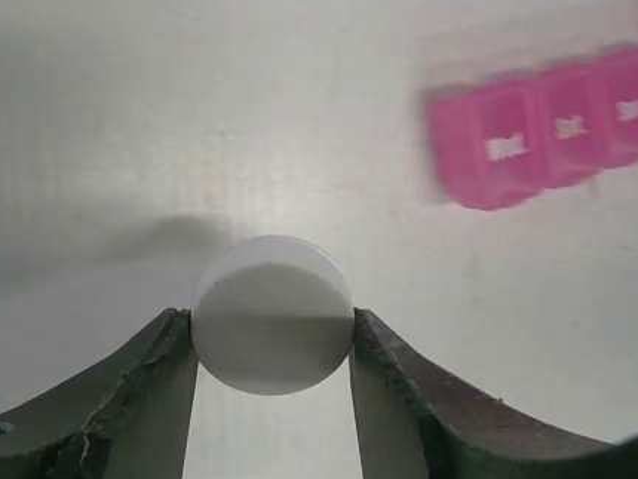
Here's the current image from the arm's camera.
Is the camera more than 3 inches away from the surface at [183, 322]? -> yes
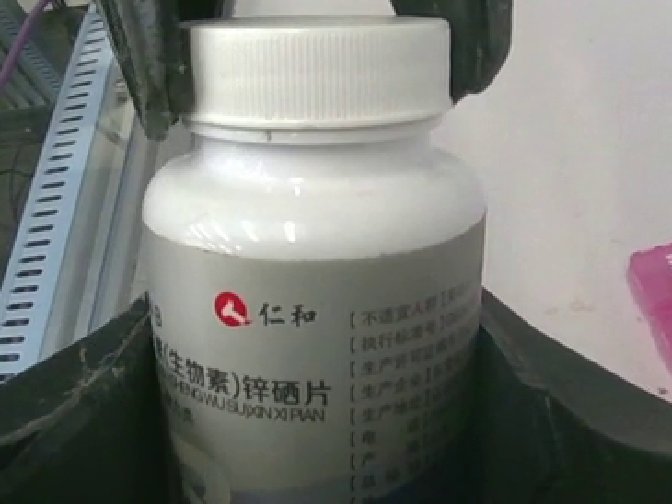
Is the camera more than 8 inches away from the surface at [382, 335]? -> no
